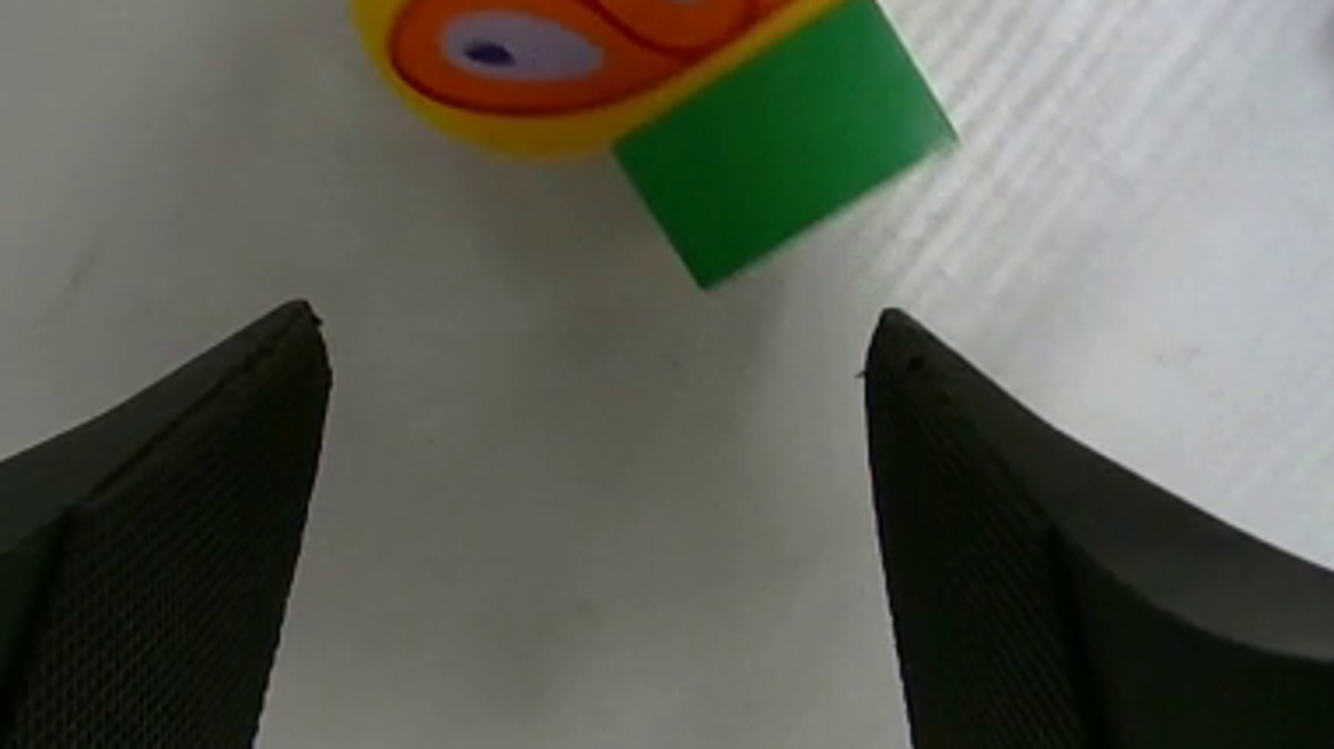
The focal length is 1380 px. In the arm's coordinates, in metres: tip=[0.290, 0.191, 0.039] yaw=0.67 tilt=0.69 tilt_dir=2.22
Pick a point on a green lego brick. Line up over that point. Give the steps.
Green lego brick: pixel (828, 113)
Spot straight below the gripper: (593, 269)
Gap right in the image ≈ 0.025 m
Gap up in the image ≈ 0.025 m
Image right, in the arm's axes = (cos(yaw), sin(yaw)) = (cos(0.67), sin(0.67)) = (0.784, 0.621)
Image up, in the arm's axes = (-sin(yaw), cos(yaw)) = (-0.621, 0.784)
Move = gap right × image right + gap up × image up = 0.025 × (0.784, 0.621) + 0.025 × (-0.621, 0.784) = (0.004, 0.035) m
New position = tip + move = (0.290, 0.191) + (0.004, 0.035) = (0.294, 0.226) m
Length of the move = √(0.004² + 0.035²) = 0.035 m
Lined up to begin with (within 0.02 m)? 0.035 ≥ 0.02, so no
